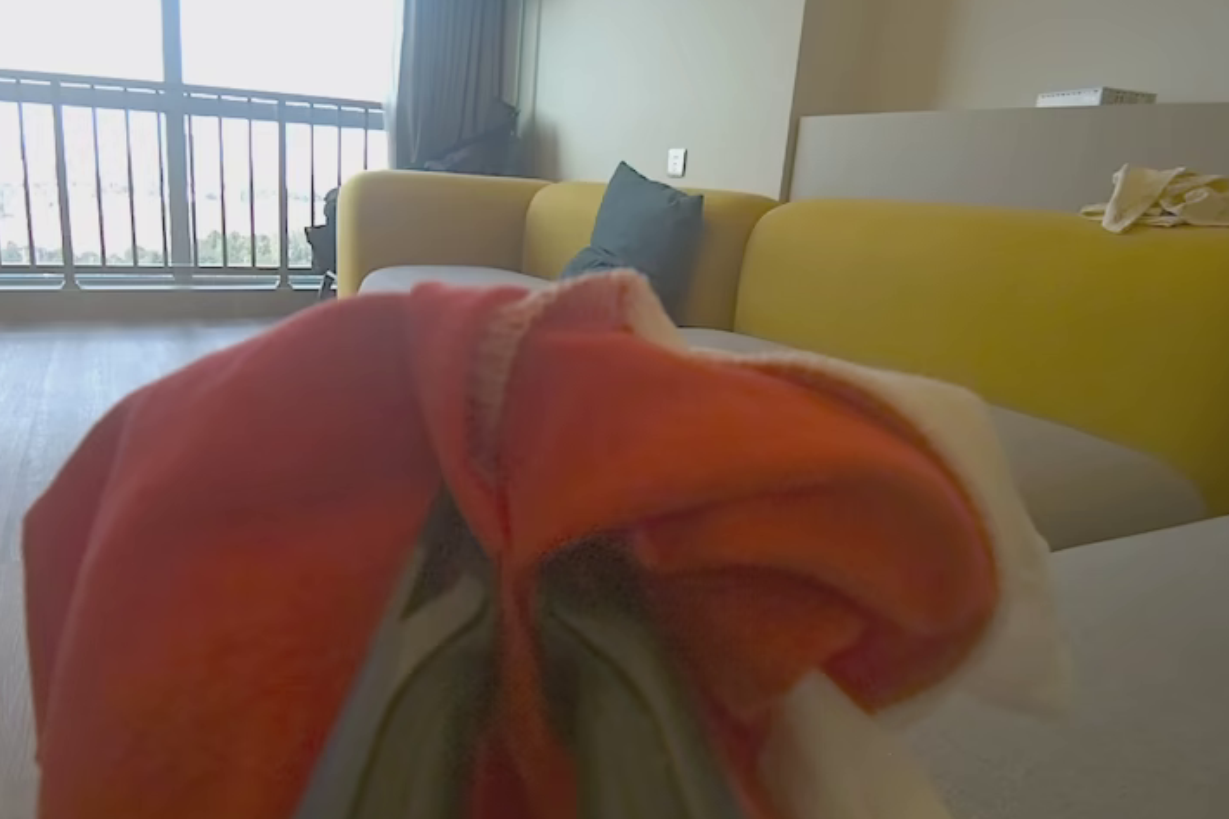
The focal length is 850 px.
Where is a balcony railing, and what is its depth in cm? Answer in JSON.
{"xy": [37, 156], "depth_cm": 312.7}
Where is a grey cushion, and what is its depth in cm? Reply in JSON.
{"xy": [644, 239], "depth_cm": 215.0}
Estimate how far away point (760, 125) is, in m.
2.354
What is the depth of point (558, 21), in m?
3.294
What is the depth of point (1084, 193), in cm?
158.5
